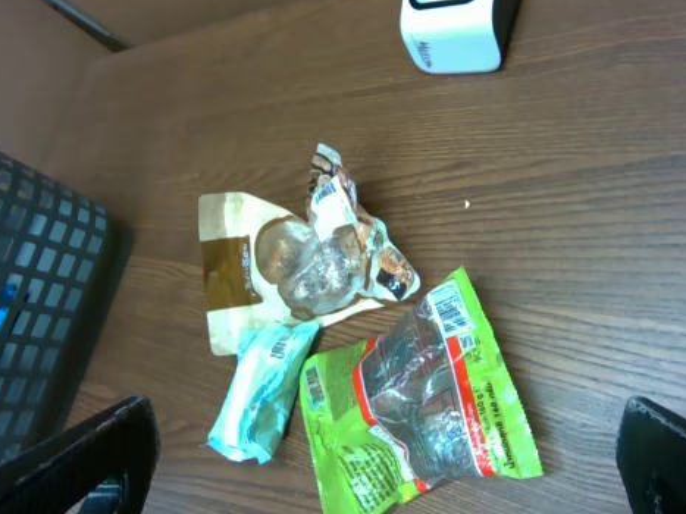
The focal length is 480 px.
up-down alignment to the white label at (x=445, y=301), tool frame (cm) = 11 down
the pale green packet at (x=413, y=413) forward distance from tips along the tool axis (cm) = 18
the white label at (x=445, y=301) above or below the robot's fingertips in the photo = above
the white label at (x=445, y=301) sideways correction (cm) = 4 right
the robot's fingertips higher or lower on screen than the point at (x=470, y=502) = higher
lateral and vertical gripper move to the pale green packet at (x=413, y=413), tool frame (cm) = 2 right, 17 down
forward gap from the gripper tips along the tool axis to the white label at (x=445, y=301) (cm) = 23
